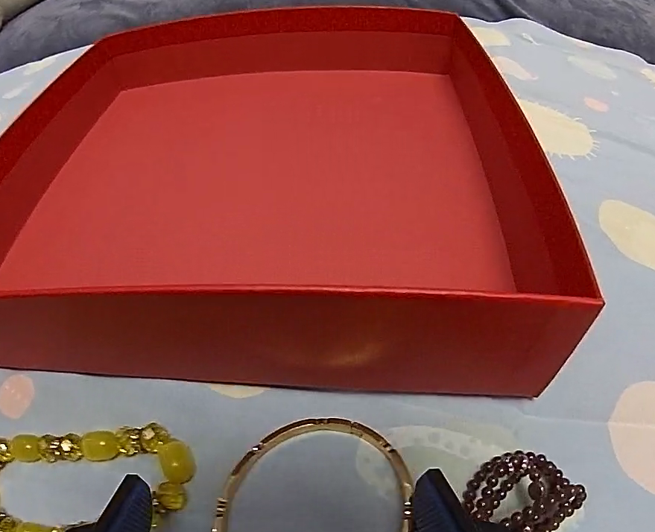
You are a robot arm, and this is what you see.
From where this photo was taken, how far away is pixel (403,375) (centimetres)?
13.0 cm.
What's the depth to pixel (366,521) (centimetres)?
11.4 cm.
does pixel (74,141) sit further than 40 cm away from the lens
No.
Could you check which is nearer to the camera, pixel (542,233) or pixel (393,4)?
Pixel (542,233).
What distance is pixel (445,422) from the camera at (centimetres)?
13.4 cm.
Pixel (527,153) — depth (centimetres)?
15.6 cm.
